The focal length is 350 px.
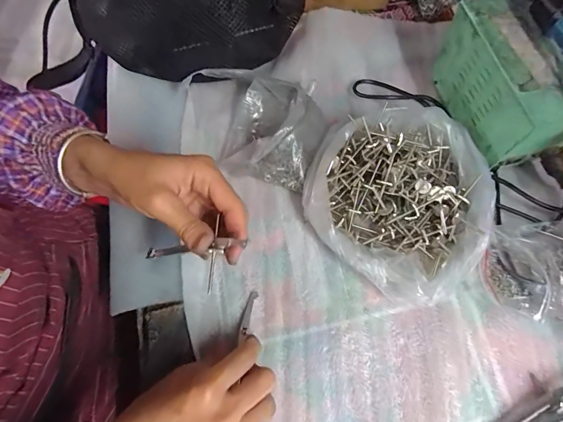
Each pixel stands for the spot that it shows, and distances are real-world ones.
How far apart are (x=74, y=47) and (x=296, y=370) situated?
62.2 cm

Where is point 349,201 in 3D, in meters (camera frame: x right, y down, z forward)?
(0.071, -0.010, 0.355)

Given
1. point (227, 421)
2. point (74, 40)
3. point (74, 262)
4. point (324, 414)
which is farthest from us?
point (74, 40)

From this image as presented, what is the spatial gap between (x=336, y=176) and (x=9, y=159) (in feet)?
0.943

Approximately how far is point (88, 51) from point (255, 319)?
0.446m

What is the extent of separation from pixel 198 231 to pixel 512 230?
302mm

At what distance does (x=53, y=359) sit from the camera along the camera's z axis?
350 millimetres

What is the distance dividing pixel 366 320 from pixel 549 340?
6.66 inches

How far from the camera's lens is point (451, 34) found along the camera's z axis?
366 millimetres

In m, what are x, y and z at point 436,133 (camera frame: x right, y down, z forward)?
(0.163, -0.081, 0.353)

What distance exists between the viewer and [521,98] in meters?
0.293

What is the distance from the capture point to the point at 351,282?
1.104ft

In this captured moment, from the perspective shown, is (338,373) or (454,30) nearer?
(338,373)

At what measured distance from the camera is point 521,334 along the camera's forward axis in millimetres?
311

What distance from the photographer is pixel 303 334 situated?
0.321 meters

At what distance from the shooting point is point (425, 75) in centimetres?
41.8

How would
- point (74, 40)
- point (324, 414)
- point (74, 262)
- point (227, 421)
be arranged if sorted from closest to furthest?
point (227, 421)
point (324, 414)
point (74, 262)
point (74, 40)

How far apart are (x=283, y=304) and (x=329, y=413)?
0.330ft

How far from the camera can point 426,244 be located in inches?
12.87

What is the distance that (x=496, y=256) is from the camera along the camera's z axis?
1.089 feet

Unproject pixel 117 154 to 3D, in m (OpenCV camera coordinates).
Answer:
(-0.127, -0.044, 0.278)

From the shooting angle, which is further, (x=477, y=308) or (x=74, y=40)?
(x=74, y=40)

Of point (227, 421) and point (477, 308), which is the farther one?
point (477, 308)
